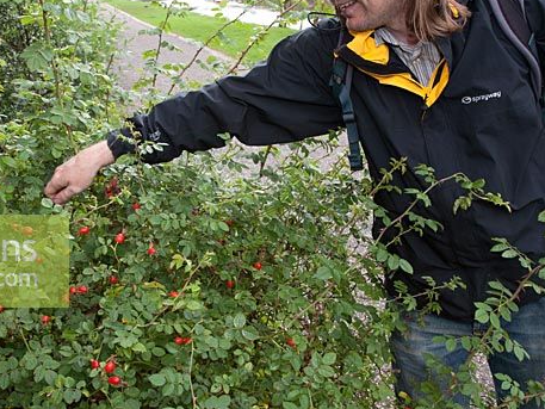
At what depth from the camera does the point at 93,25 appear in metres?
2.77

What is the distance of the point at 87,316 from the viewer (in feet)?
5.39

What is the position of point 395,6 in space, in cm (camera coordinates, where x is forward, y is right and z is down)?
(176, 34, -55)

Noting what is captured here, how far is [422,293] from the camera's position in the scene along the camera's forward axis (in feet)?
6.13

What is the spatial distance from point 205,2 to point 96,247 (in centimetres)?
146

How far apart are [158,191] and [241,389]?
62 cm

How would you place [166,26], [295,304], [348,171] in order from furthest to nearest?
[166,26]
[348,171]
[295,304]

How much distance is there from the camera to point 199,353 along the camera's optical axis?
1587 mm

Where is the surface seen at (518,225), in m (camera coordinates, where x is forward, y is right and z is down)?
(1.78, 0.68, 0.06)

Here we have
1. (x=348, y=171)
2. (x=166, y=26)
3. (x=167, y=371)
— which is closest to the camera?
(x=167, y=371)

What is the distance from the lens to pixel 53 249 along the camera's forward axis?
156 centimetres

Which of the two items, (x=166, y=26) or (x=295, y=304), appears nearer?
(x=295, y=304)

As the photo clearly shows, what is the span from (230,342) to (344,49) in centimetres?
86

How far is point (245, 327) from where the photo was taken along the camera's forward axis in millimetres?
1680

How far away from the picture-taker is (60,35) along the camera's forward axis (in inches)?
85.4

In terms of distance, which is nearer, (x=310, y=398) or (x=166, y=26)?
(x=310, y=398)

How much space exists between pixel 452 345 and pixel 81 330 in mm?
912

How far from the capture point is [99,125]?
203 centimetres

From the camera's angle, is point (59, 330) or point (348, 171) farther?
point (348, 171)

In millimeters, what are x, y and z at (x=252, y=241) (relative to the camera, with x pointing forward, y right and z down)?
(1880, -61, 109)

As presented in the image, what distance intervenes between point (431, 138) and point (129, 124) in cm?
86

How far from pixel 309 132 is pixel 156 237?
1.92ft

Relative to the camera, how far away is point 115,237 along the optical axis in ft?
6.08
